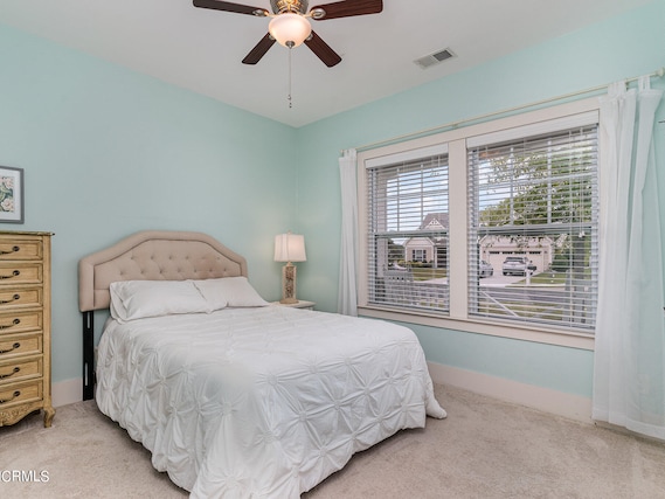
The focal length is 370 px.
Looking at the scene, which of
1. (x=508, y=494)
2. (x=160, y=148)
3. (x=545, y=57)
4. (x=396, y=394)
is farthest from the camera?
(x=160, y=148)

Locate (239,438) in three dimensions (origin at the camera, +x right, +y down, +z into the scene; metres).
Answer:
(-0.41, 0.82, 1.61)

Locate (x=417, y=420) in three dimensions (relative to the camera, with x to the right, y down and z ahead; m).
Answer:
(0.55, 1.11, 2.45)

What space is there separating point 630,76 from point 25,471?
438cm

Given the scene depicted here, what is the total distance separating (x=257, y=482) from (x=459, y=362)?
2.30 meters

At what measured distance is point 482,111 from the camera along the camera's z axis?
128 inches

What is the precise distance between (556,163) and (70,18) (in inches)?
145

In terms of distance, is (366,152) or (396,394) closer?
(396,394)

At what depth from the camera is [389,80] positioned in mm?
3524

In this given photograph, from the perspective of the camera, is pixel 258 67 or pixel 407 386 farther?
pixel 258 67

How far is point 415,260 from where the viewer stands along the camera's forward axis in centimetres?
378

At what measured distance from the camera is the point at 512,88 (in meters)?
3.10

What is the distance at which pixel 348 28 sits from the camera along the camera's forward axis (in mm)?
2704

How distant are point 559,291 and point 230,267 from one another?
9.78 ft

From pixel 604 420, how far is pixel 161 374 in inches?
112

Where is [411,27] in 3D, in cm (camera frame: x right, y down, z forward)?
(57, -160, 272)

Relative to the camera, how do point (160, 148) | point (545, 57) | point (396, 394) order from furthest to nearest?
point (160, 148), point (545, 57), point (396, 394)

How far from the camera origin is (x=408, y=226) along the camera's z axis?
3.82 metres

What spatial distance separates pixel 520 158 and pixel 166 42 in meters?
2.94

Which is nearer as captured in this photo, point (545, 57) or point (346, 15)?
point (346, 15)

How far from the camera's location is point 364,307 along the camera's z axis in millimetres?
4072

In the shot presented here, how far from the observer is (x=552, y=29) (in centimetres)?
278

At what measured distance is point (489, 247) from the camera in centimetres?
327
